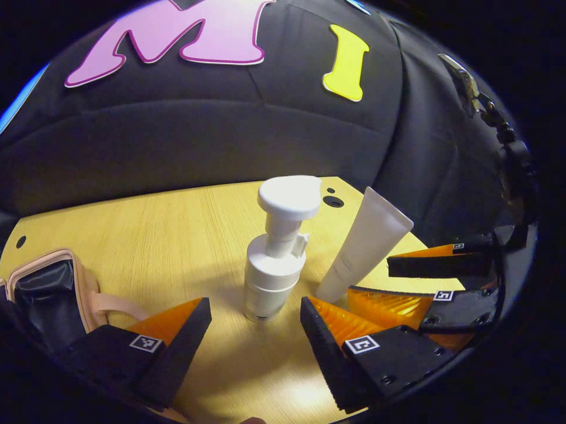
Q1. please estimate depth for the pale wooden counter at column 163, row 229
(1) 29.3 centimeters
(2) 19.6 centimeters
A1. (1) 29.3 centimeters

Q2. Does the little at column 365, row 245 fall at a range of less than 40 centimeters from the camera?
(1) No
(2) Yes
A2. (2) Yes

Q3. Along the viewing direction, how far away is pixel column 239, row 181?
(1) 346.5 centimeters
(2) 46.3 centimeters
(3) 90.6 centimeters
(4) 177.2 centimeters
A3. (2) 46.3 centimeters

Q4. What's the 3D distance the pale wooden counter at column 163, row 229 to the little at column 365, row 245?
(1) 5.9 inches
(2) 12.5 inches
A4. (2) 12.5 inches

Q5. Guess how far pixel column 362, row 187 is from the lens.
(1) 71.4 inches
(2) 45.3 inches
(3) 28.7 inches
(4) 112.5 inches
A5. (3) 28.7 inches

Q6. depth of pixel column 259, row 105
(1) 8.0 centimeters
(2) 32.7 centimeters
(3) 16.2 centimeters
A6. (2) 32.7 centimeters

